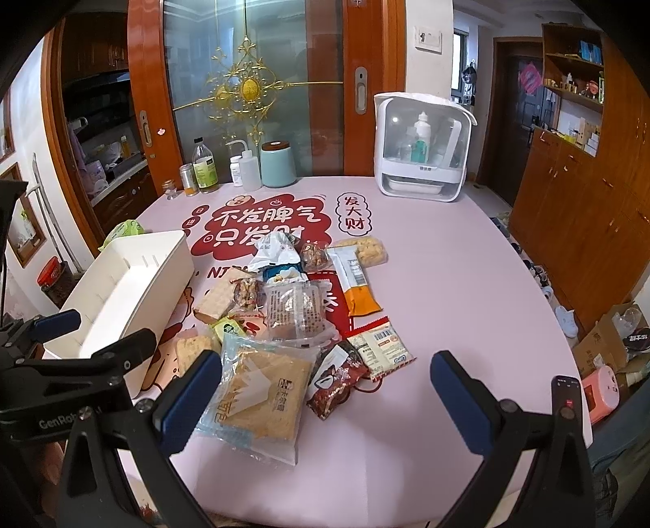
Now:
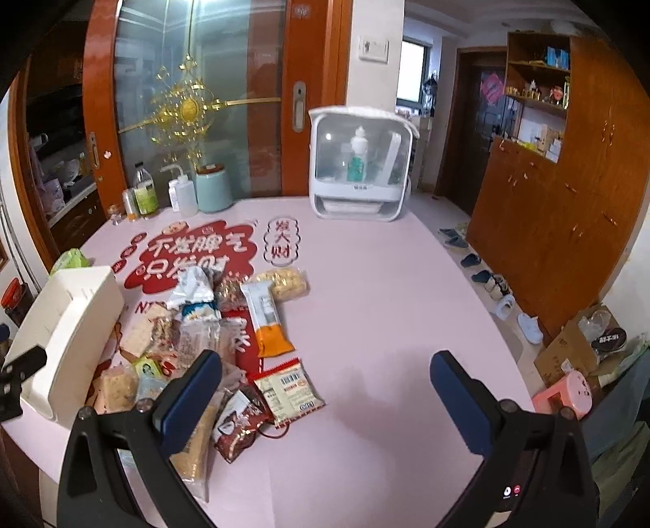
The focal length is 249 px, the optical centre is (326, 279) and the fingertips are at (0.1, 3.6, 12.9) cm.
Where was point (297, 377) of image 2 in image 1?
[389, 333]
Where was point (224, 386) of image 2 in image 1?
[317, 343]
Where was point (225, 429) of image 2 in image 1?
[323, 384]
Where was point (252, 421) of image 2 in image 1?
[352, 374]
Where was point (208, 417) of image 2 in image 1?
[304, 372]
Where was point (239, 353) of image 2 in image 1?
[328, 313]
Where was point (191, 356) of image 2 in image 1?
[285, 313]
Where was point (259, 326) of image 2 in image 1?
[350, 287]
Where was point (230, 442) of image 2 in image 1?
[327, 397]
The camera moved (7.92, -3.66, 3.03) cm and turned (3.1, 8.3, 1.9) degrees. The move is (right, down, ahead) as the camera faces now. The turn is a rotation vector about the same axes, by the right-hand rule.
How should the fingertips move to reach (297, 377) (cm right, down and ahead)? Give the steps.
In image 1: (389, 333)
Lens distortion: too large to triangulate
Depth by eye: about 30.5 cm
Right of the camera: about -3.8 cm
Down from the camera: about 12.7 cm
Offset = (right, down, depth) - fingertips = (-3.8, 12.7, 30.5) - (0.1, 3.6, 12.9) = (-3.9, 9.1, 17.6) cm
Between the fingers? no
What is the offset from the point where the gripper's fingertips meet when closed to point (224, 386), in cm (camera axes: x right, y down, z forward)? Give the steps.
In image 1: (317, 343)
Lens distortion: too large to triangulate
Depth by eye: about 28.2 cm
Right of the camera: about -13.1 cm
Down from the camera: about 13.8 cm
Offset = (right, down, depth) - fingertips = (-13.1, 13.8, 28.2) - (0.1, 3.6, 12.9) = (-13.2, 10.2, 15.3) cm
Between the fingers? no
